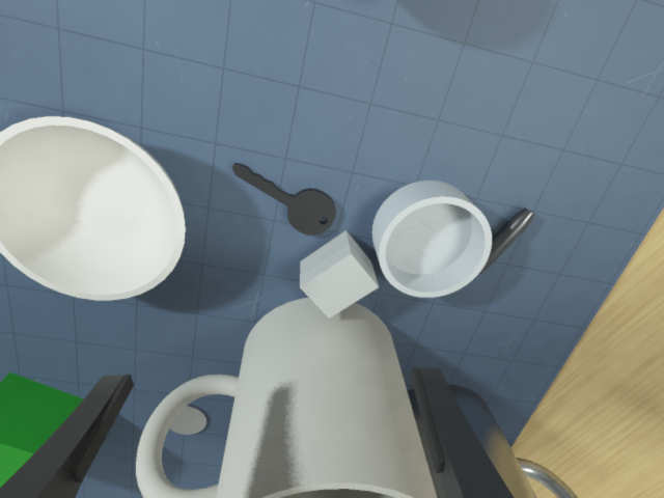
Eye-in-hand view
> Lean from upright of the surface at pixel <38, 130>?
23 deg
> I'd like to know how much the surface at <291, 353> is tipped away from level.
90 deg
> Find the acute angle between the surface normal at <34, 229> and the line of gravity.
55 deg
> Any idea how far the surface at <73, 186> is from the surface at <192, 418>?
154 mm
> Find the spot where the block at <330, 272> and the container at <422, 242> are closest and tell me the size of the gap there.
5 mm
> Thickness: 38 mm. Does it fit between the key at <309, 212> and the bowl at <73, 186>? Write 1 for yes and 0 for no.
0
